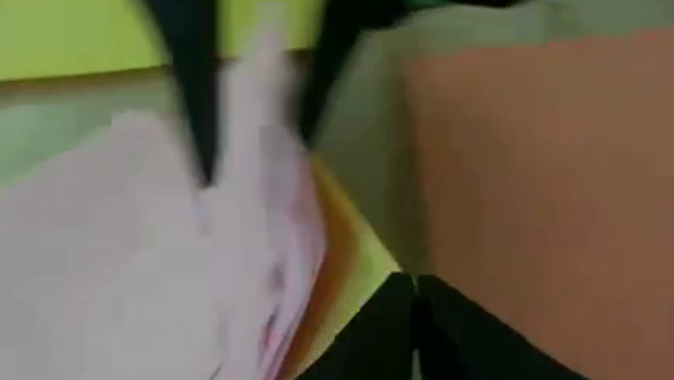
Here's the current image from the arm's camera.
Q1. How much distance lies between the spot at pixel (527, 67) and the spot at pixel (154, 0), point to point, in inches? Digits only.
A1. 9.2

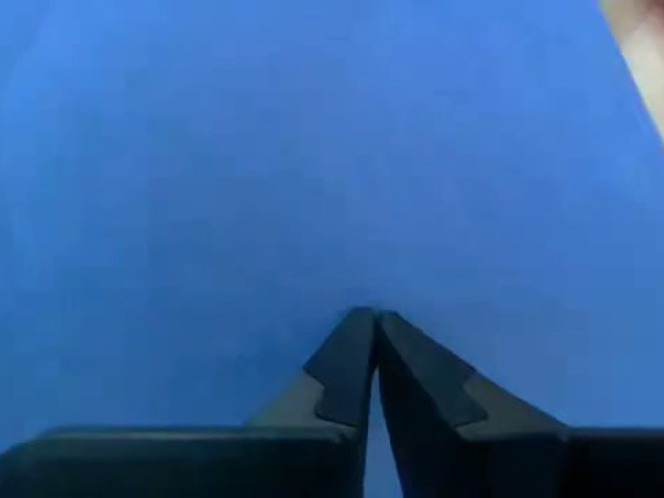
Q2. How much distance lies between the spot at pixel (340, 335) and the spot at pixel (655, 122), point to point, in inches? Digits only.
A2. 4.2

